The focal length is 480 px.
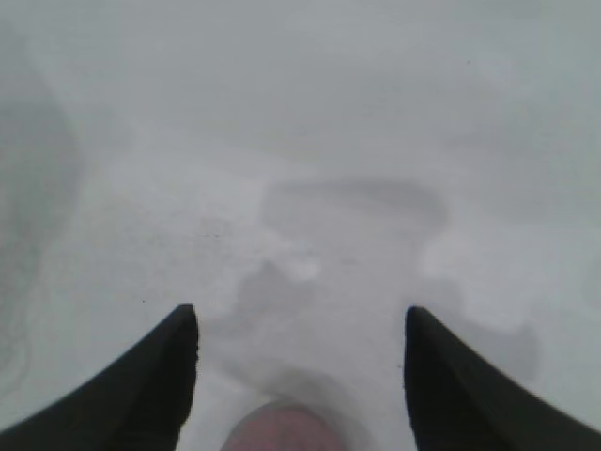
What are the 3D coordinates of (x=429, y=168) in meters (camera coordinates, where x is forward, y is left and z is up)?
(0.220, -0.057, 0.021)

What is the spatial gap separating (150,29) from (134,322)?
5.72 inches

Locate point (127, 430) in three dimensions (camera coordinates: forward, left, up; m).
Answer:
(0.077, 0.028, -0.034)

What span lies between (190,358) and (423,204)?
0.139 m

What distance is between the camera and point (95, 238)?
0.779 ft

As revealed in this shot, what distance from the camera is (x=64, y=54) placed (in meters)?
0.248

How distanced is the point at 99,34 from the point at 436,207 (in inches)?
7.42

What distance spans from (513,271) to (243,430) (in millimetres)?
138

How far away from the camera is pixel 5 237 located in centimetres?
24.4

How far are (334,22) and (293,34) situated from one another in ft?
0.068

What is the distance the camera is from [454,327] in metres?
0.212

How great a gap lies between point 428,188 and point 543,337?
0.262 feet

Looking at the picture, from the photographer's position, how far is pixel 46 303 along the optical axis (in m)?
0.238

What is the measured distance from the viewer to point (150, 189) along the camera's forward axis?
0.236 metres

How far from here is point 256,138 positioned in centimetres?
23.2

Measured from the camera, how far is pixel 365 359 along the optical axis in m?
0.216

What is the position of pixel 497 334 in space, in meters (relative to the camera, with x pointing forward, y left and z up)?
(0.210, -0.084, -0.051)

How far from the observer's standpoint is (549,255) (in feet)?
0.690
